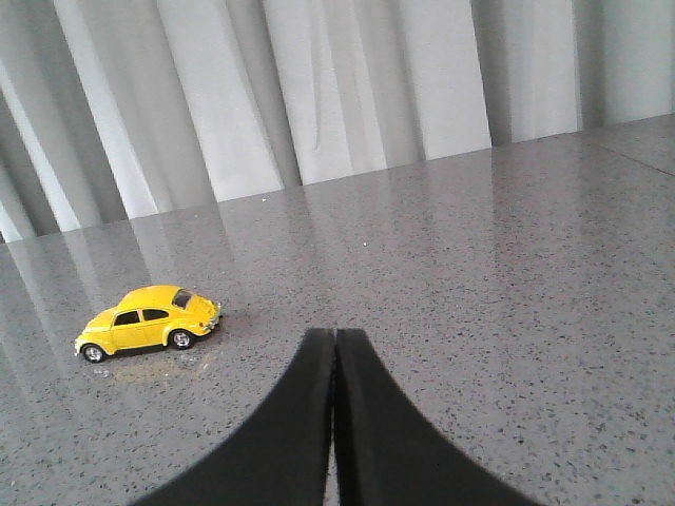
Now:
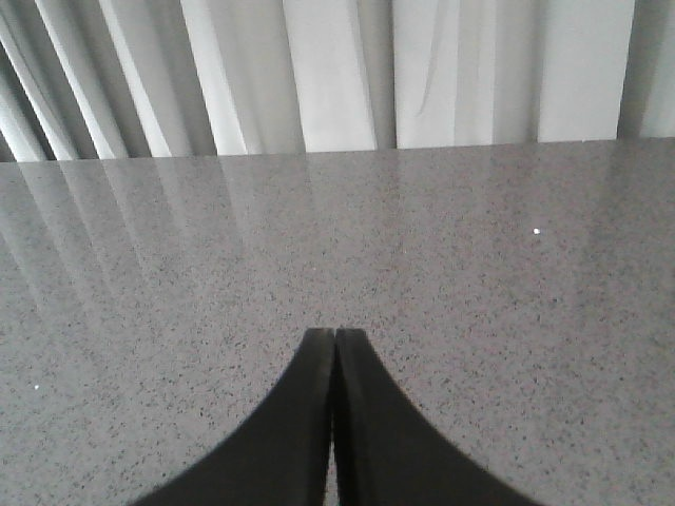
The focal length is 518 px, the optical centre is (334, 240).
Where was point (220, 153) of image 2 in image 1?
[131, 215]
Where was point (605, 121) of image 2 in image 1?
[479, 132]
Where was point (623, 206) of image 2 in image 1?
[502, 182]
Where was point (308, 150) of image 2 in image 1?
[219, 199]
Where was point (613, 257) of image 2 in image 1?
[496, 212]
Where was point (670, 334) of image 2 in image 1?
[551, 248]
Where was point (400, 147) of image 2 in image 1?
[305, 183]
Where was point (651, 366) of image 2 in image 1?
[537, 270]
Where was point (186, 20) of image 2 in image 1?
[85, 89]
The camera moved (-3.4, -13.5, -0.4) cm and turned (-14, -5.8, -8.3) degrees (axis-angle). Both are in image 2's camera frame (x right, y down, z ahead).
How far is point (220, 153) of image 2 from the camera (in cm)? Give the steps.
In image 1: (131, 215)
Lens distortion: small
Without the rotation = (131, 215) rotated by (14, 5.8, 8.3) degrees = (196, 61)
Shift in y = 61 - 153 = -92 px
Pixels from centre = 61 - 240 = -179 px
Depth = (focal length * move down - pixels from centre * move ahead) / shift = (518 * (-13.5) - (-179) * (-0.4)) / (-92) = (-6993 - 71.6) / (-92) = -7064.6 / (-92) = 76.8 cm
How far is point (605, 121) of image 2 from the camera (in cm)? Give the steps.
In image 1: (479, 132)
Lens distortion: small
Without the rotation = (479, 132) rotated by (14, 5.8, 8.3) degrees = (578, 13)
Shift in y = 13 - 121 = -108 px
Pixels from centre = 13 - 240 = -227 px
Depth = (focal length * move down - pixels from centre * move ahead) / shift = (518 * (-13.5) - (-227) * (-0.4)) / (-108) = (-6993 - 90.8) / (-108) = -7083.8 / (-108) = 65.6 cm
